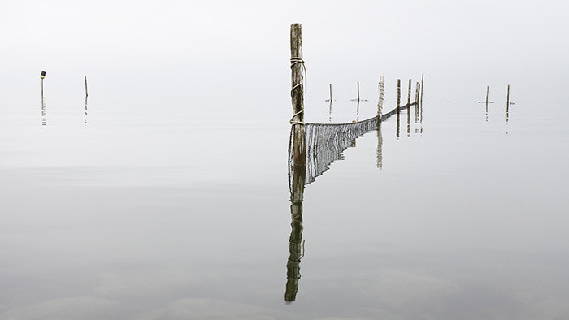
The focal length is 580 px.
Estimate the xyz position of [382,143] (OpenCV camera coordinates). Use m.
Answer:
(3.84, -0.65, 22.78)

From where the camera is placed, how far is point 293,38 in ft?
38.4

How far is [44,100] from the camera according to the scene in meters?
78.1

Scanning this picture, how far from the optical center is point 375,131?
28.8m

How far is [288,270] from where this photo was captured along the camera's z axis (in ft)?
20.1

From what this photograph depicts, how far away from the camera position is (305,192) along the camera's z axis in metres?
11.0

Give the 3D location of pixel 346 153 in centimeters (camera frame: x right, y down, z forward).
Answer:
(199, -22, 1858)

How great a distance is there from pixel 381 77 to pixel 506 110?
4458cm

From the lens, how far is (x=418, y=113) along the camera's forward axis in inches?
2207

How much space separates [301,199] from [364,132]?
17.3m

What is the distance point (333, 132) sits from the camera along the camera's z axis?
17219 millimetres

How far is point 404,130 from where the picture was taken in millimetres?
30875

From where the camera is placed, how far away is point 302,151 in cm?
1227

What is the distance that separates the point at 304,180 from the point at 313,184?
0.27 meters

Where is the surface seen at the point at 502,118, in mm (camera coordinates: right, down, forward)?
(17992, -3451, 47844)

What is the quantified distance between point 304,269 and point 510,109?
229ft

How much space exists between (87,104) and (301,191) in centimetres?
6085
